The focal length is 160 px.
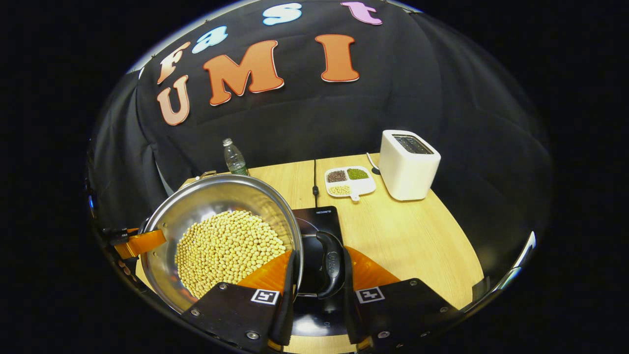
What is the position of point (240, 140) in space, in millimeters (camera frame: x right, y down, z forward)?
(-338, -202, 631)

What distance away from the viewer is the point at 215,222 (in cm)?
21.3

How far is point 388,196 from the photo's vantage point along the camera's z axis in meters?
0.400

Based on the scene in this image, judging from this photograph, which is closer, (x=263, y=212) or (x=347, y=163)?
(x=263, y=212)

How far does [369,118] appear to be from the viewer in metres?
0.589

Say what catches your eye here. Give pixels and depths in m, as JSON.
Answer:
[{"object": "white divided dish", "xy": [350, 181], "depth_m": 0.476}, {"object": "white toaster", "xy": [408, 164], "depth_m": 0.299}, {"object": "black induction cooktop", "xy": [322, 221], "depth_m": 0.321}]

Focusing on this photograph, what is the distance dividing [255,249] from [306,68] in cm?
65.2

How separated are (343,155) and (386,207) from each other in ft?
1.301

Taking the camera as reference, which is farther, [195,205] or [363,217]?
[363,217]

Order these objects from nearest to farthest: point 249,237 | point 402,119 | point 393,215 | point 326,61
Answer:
point 249,237, point 393,215, point 326,61, point 402,119

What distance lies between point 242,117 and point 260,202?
1.781 feet

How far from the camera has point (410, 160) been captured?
290 mm

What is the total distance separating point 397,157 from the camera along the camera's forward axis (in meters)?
0.326

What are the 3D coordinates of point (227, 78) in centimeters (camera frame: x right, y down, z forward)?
(-36.0, -47.0, 43.4)

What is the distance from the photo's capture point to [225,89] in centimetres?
46.5

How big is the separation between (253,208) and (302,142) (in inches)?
19.67

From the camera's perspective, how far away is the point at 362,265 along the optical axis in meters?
0.095

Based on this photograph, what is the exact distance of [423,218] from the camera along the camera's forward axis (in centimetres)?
31.0
